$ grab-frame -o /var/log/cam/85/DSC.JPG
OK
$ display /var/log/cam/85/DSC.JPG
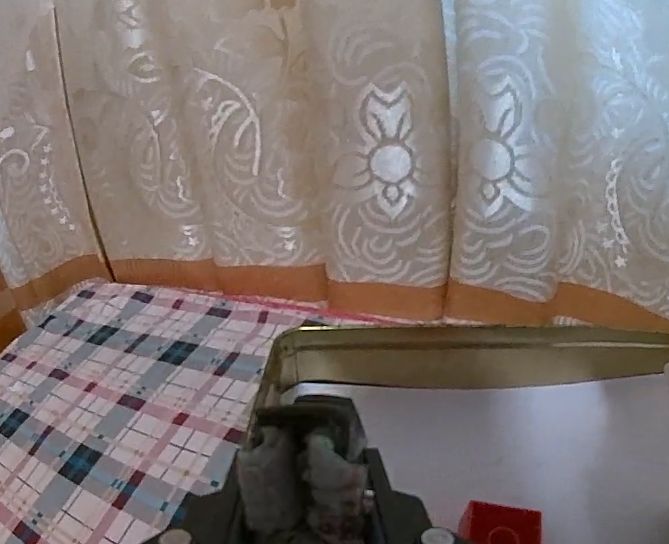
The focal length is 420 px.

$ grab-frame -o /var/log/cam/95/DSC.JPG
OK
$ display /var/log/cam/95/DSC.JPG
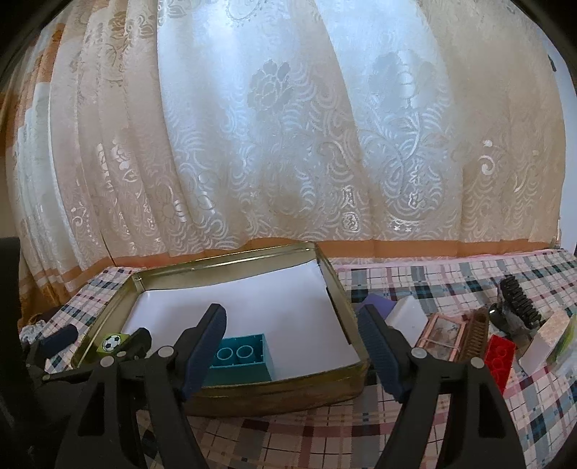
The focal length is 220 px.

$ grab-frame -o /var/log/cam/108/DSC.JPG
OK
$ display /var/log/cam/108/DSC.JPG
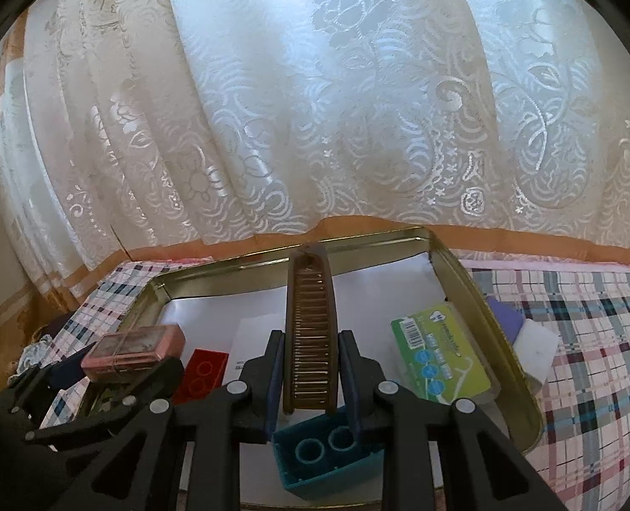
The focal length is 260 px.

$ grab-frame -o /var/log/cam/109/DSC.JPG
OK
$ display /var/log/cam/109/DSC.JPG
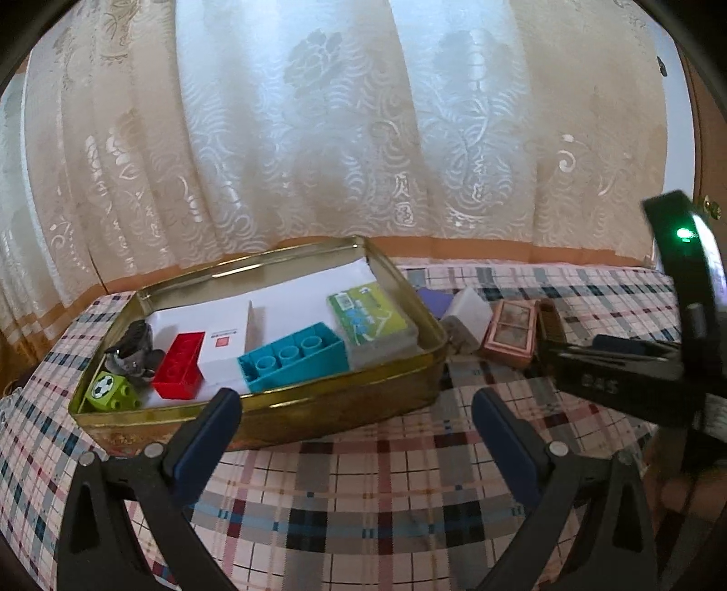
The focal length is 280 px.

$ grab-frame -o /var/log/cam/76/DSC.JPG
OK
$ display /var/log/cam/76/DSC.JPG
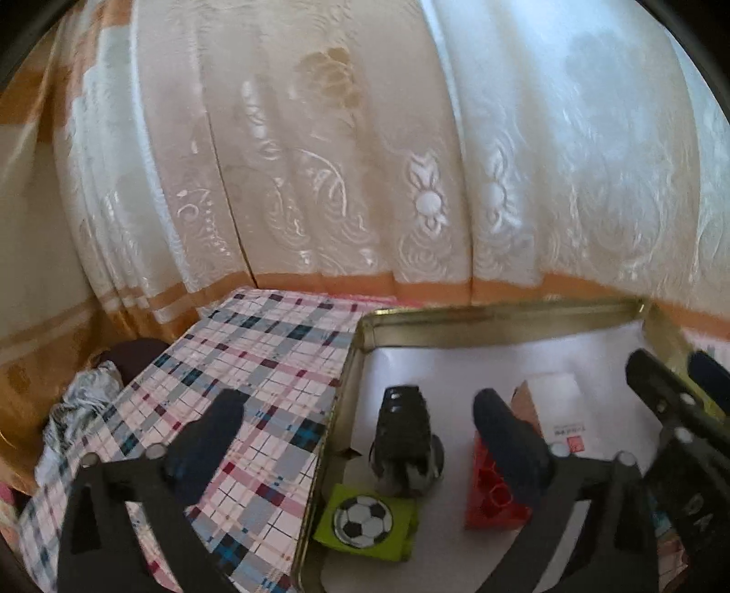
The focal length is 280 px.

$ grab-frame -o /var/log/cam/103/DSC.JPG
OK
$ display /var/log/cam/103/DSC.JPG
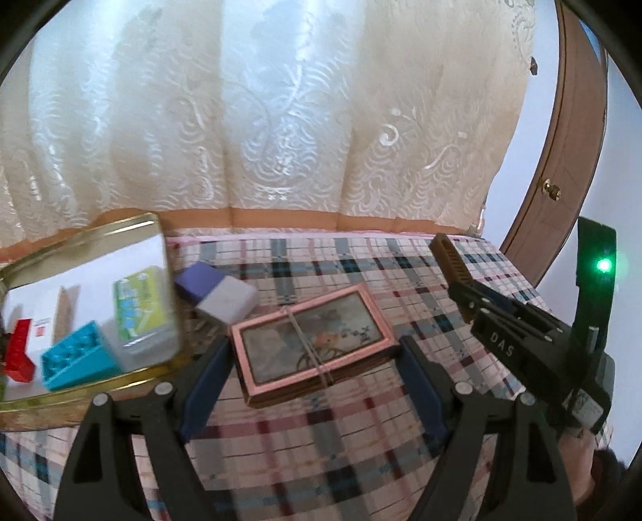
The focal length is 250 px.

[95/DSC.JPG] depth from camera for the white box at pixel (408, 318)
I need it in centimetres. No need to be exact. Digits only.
18
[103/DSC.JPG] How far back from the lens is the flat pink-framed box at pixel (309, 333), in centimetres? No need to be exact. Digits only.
11
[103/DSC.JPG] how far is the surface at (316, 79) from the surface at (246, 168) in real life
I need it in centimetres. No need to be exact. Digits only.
13
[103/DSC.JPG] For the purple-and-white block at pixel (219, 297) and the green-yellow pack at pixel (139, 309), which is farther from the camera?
purple-and-white block
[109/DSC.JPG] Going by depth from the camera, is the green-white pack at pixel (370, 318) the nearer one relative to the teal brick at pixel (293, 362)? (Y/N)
N
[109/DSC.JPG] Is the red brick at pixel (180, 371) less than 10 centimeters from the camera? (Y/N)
N
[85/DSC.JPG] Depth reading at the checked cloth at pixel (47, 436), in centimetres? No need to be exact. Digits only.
20
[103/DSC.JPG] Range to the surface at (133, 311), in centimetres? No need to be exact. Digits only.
16
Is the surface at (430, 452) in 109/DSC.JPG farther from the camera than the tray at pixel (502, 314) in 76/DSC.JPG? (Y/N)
N
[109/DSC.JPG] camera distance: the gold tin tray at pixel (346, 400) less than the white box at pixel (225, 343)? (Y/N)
Y
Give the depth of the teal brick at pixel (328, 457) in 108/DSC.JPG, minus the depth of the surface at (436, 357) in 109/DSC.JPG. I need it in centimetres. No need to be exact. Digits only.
-7
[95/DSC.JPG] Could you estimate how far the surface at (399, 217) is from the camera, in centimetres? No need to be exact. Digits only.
29
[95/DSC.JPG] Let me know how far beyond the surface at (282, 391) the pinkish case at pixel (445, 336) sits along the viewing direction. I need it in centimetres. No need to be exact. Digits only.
4
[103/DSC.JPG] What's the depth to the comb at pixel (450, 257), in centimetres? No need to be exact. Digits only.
22
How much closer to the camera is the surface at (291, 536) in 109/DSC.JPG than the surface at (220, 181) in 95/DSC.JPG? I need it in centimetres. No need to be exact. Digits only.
20
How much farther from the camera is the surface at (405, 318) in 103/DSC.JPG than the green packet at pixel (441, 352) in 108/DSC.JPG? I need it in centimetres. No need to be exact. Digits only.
12
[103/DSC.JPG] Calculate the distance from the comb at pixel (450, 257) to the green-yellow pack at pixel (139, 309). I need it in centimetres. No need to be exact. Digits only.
28
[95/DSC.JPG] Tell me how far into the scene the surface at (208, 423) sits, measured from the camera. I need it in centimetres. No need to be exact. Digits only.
13
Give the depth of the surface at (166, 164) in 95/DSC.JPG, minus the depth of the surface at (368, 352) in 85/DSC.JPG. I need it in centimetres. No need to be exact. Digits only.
8
